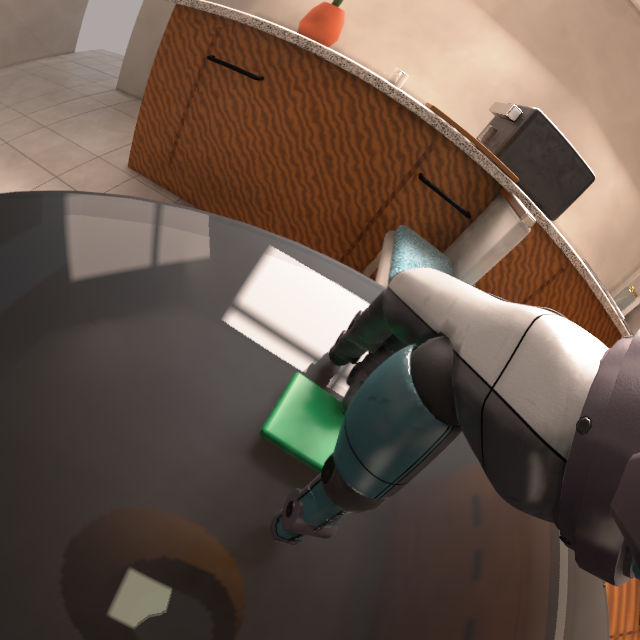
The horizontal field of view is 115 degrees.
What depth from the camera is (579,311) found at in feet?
3.998

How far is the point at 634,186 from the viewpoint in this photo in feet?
4.292

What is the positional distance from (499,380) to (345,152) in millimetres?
1233

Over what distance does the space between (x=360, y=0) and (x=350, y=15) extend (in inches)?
4.82

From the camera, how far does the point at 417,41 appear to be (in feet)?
4.235

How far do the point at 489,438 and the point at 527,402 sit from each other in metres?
0.014

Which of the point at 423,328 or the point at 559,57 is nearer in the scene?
the point at 423,328

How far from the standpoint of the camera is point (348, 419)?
10.9cm

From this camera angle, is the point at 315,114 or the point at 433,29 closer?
the point at 315,114

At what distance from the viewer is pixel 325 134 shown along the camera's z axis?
108.1 cm

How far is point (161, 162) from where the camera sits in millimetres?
1308

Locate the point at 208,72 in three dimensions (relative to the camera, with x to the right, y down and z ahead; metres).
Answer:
(-0.458, -1.017, 0.980)

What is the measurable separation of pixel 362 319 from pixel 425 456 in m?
0.106

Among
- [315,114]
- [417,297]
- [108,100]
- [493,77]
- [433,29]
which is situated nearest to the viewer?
[417,297]

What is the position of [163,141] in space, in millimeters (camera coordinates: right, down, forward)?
(-745, -850, 1230)

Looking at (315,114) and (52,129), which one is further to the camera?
(52,129)

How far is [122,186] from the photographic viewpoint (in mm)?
1270

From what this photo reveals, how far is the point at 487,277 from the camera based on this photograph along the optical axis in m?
1.281

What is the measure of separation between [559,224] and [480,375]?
2422 millimetres

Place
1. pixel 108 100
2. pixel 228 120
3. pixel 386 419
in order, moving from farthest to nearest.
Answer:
pixel 108 100 → pixel 228 120 → pixel 386 419

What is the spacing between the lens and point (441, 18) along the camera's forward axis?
114.7 cm

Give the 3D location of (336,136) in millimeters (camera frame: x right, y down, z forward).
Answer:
(63, -697, 1076)

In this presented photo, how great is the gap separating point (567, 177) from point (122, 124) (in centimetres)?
256.3
